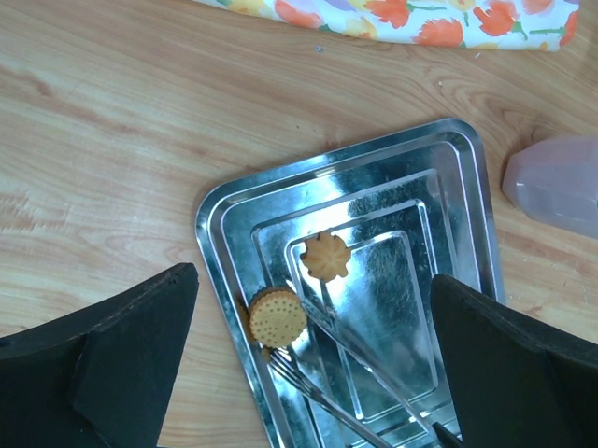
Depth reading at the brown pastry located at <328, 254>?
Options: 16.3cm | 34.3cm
34.3cm
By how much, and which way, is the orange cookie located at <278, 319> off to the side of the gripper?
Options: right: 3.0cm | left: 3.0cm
left: 3.0cm
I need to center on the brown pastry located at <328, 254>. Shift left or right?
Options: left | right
right
